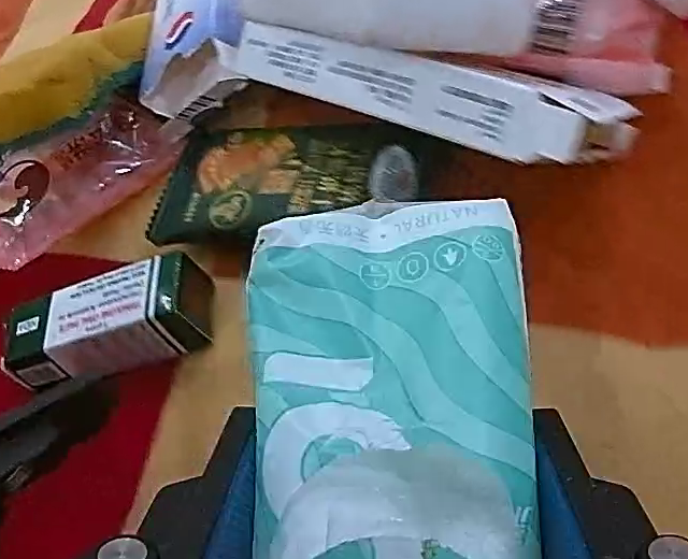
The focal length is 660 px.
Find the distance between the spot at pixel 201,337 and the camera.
Its depth is about 197 mm.

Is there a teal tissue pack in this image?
Yep

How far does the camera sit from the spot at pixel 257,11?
I'd estimate 202 mm.

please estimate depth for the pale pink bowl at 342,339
I can't see the pale pink bowl here.

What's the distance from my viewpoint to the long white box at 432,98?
171 mm, roughly.

